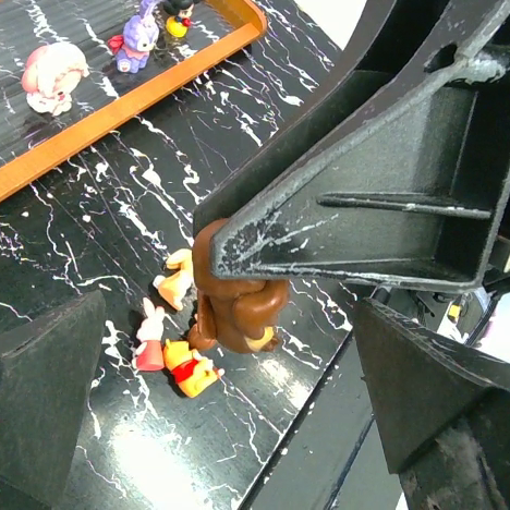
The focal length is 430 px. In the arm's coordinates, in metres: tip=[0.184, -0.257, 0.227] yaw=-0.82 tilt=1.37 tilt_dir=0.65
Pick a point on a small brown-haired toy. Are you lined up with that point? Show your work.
Small brown-haired toy: pixel (238, 308)
Where the gripper would land, going straight down: (230, 307)
Error right in the picture ≈ -0.005 m
Error up in the picture ≈ -0.007 m
Picture right, in the arm's axes = (cos(yaw), sin(yaw)) = (cos(-0.82), sin(-0.82)) = (0.682, -0.731)
Picture up, in the arm's axes = (-sin(yaw), cos(yaw)) = (0.731, 0.682)
Move = error right × picture right + error up × picture up = -0.005 × (0.682, -0.731) + (-0.007) × (0.731, 0.682) = (-0.009, -0.001) m
New position = tip + move = (0.184, -0.257) + (-0.009, -0.001) = (0.175, -0.258) m
Length of the move = √((-0.009)² + (-0.001)²) = 0.009 m
Lined up (within 0.02 m)? 0.009 < 0.02, so yes
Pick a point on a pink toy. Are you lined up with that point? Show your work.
Pink toy: pixel (56, 68)
Where the gripper would land, going straight down: (230, 307)
Error right in the picture ≈ -0.091 m
Error up in the picture ≈ 0.229 m
Picture right, in the arm's axes = (cos(yaw), sin(yaw)) = (cos(-0.82), sin(-0.82)) = (0.682, -0.731)
Picture up, in the arm's axes = (-sin(yaw), cos(yaw)) = (0.731, 0.682)
Move = error right × picture right + error up × picture up = -0.091 × (0.682, -0.731) + 0.229 × (0.731, 0.682) = (0.105, 0.223) m
New position = tip + move = (0.184, -0.257) + (0.105, 0.223) = (0.289, -0.034) m
Length of the move = √(0.105² + 0.223²) = 0.246 m
Lined up (within 0.02 m)? 0.246 ≥ 0.02, so no
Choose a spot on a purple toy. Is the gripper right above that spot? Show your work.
Purple toy: pixel (131, 47)
Where the gripper would land, going straight down: (230, 307)
Error right in the picture ≈ -0.038 m
Error up in the picture ≈ 0.309 m
Picture right, in the arm's axes = (cos(yaw), sin(yaw)) = (cos(-0.82), sin(-0.82)) = (0.682, -0.731)
Picture up, in the arm's axes = (-sin(yaw), cos(yaw)) = (0.731, 0.682)
Move = error right × picture right + error up × picture up = -0.038 × (0.682, -0.731) + 0.309 × (0.731, 0.682) = (0.200, 0.239) m
New position = tip + move = (0.184, -0.257) + (0.200, 0.239) = (0.384, -0.018) m
Length of the move = √(0.200² + 0.239²) = 0.312 m
Lined up (within 0.02 m)? 0.312 ≥ 0.02, so no
